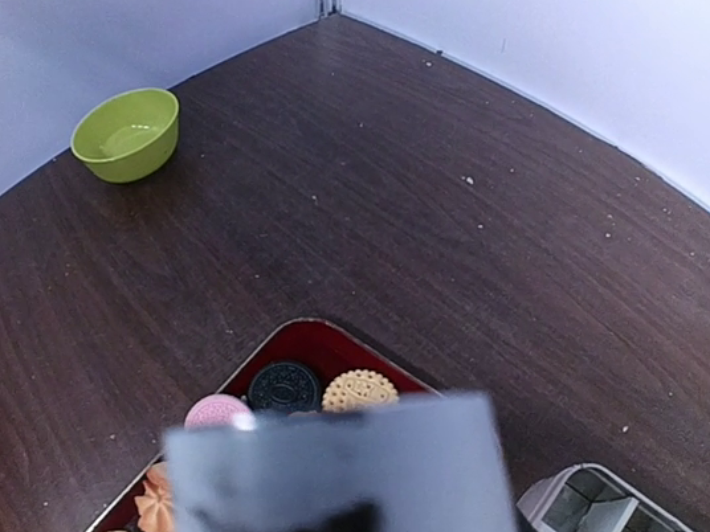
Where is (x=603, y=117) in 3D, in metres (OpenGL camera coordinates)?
(0.291, 0.174, -0.452)

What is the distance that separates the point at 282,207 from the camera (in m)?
0.38

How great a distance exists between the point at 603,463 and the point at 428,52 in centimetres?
51.1

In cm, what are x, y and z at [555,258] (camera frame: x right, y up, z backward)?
(16.6, 0.5, -34.7)

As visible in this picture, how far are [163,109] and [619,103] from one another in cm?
49.6

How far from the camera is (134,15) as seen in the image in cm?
44.3

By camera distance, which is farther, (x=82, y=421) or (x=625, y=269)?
(x=625, y=269)

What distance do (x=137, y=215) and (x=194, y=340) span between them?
0.15 m

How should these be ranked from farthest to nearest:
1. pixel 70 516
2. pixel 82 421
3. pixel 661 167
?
pixel 661 167 > pixel 82 421 > pixel 70 516

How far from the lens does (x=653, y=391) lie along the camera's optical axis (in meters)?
0.28

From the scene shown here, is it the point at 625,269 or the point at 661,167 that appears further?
the point at 661,167

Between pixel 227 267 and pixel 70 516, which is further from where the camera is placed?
pixel 227 267

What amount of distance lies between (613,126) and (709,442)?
0.36m

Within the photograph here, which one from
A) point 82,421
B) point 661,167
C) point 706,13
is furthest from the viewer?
point 661,167

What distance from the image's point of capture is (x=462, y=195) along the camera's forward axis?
0.39 metres

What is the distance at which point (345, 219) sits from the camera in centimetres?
37.1

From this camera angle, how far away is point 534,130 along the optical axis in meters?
0.45

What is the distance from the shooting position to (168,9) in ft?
1.55

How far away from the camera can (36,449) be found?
251mm

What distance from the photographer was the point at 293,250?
0.35 m

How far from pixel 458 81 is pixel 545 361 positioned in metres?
0.36

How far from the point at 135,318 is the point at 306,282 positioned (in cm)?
13.6

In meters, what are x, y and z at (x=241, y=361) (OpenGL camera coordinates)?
(-0.078, -0.066, -0.298)
